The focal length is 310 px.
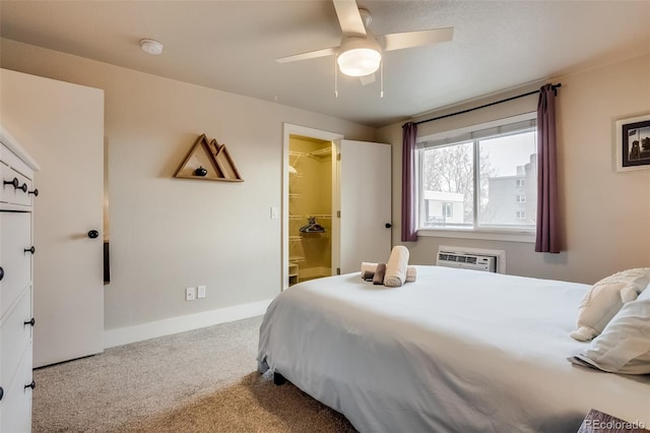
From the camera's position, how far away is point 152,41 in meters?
2.19

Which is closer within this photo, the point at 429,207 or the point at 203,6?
the point at 203,6

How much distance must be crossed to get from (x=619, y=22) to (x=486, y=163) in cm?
154

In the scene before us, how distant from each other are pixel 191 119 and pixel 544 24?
2909 mm

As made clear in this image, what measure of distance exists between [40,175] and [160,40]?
128 centimetres

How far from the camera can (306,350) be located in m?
1.61

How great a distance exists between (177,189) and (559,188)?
350 cm

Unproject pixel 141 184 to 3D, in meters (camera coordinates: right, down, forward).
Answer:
(-1.62, -0.28, 2.71)

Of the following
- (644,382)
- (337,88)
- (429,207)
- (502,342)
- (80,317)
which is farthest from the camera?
(429,207)

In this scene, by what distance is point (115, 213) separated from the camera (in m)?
2.58

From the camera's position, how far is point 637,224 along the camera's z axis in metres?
2.38

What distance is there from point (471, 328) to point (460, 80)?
2.53 meters

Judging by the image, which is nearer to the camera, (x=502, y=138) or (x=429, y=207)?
(x=502, y=138)

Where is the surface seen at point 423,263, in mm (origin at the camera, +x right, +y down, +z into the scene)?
(1233, 594, 3852)

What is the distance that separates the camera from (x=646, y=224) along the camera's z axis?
2336 mm

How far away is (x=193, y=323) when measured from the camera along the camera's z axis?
9.71 ft

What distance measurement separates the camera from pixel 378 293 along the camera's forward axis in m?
1.69

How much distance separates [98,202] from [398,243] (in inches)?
132

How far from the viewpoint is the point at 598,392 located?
31.7 inches

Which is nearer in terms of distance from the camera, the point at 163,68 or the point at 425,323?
the point at 425,323

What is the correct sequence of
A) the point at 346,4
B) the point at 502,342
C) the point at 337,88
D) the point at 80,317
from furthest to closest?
1. the point at 337,88
2. the point at 80,317
3. the point at 346,4
4. the point at 502,342

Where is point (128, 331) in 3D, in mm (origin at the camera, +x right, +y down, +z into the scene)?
(-1682, 987, 2621)

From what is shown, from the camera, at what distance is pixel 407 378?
1.14 m
